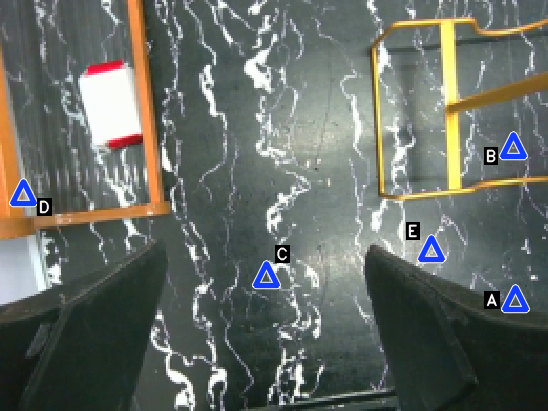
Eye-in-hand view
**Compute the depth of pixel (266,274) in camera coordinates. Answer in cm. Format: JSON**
{"answer_cm": 35.3}

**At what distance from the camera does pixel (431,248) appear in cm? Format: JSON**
{"answer_cm": 34.8}

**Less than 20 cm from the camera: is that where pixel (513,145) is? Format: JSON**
{"answer": false}

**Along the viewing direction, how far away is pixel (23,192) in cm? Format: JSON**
{"answer_cm": 34.6}

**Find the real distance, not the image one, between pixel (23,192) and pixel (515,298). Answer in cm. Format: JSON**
{"answer_cm": 52.9}

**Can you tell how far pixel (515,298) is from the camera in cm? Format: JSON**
{"answer_cm": 35.1}

